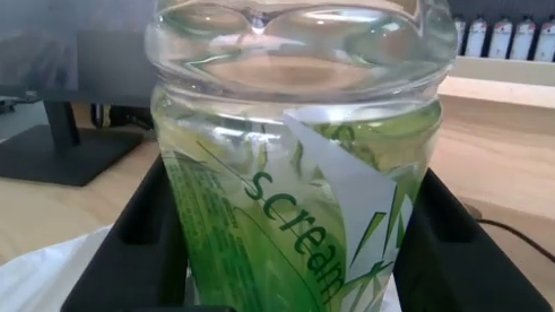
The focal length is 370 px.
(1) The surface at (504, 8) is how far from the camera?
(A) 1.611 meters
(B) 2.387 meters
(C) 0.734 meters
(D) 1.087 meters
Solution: A
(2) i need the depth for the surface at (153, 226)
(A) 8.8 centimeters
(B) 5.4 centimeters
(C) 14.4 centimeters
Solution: A
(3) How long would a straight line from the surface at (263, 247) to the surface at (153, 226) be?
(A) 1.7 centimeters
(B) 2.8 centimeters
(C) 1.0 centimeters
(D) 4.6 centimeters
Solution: B
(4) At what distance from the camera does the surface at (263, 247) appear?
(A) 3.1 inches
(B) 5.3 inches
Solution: A
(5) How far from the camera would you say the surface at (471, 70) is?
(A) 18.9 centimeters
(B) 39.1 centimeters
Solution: B
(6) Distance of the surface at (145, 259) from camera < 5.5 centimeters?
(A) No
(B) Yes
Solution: A
